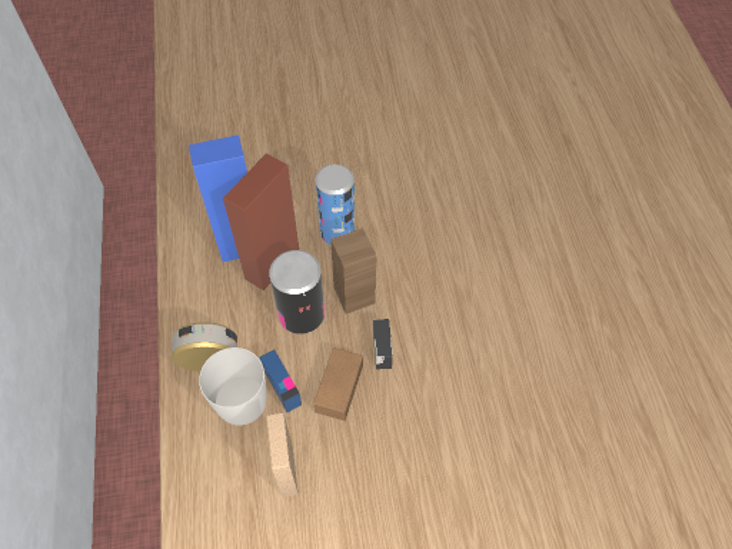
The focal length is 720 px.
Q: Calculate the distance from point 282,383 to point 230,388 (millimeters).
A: 81 mm
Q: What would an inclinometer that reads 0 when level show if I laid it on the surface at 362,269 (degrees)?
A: 90 degrees
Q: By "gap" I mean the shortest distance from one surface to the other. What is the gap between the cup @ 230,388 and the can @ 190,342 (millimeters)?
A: 7 mm
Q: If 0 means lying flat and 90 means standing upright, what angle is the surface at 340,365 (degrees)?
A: 0 degrees
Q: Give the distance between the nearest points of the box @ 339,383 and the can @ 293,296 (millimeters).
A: 48 mm
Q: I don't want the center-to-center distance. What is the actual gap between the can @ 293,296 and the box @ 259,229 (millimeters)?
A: 35 mm
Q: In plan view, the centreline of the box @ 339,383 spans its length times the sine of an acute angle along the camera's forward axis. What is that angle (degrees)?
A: 74 degrees
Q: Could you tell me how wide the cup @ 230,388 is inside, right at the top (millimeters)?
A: 78 mm
